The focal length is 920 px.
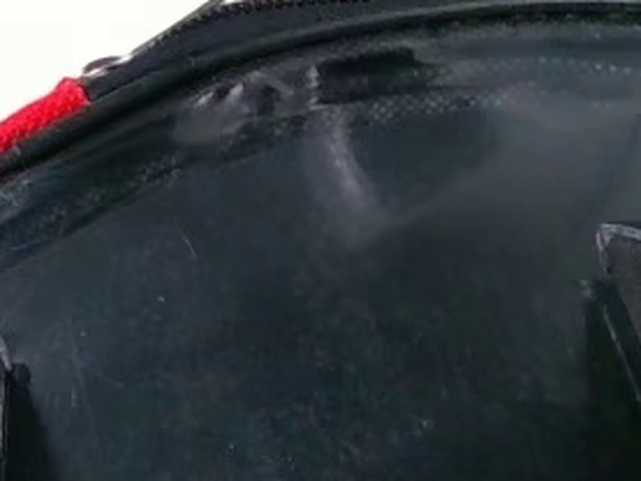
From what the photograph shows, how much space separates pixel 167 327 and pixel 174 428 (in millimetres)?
12

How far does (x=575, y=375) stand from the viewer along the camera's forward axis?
0.101 m

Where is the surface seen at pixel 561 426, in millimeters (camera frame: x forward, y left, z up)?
(98, -25, -19)

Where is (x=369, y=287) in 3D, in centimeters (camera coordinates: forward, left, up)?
(10.7, -0.5, -0.6)

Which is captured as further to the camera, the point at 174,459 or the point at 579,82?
the point at 579,82

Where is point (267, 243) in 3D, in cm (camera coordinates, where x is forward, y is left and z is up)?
(11.0, 0.7, 0.0)

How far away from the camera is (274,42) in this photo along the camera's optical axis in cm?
12.1

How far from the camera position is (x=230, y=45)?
0.394 feet

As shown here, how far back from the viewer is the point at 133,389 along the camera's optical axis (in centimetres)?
10.1

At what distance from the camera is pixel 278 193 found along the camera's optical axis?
114mm

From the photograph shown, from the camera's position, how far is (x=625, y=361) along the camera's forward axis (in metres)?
0.101

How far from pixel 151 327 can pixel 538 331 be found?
0.043 meters

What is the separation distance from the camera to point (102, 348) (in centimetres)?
10.4

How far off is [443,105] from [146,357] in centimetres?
5.0

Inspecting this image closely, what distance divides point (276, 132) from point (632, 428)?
54 mm

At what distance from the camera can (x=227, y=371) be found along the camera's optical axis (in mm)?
102

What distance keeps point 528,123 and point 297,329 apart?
40mm

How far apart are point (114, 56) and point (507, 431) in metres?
0.083

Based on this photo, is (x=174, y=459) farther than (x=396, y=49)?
No

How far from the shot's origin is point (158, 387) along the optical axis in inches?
3.98
